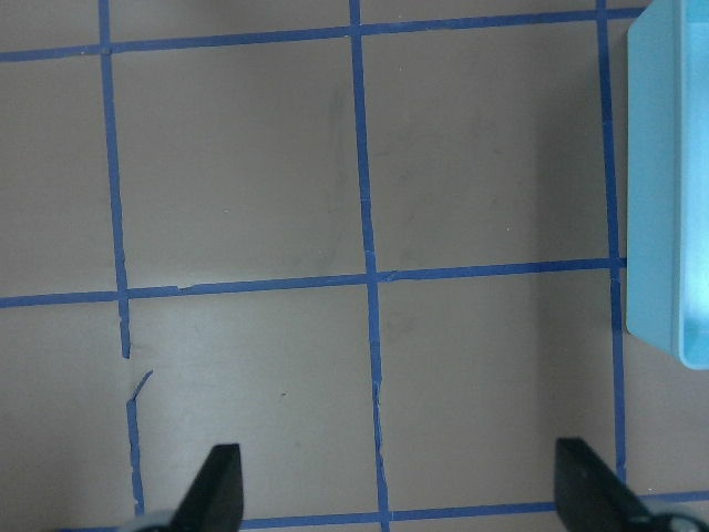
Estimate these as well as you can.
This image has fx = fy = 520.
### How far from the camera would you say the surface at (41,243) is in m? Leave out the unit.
0.510

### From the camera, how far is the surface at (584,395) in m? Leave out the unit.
0.511

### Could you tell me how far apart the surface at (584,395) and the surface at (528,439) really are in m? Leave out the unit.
0.070

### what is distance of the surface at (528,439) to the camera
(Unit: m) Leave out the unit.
0.514

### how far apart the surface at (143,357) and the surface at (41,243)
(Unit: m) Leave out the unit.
0.152

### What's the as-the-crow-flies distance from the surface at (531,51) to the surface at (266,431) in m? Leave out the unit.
0.454

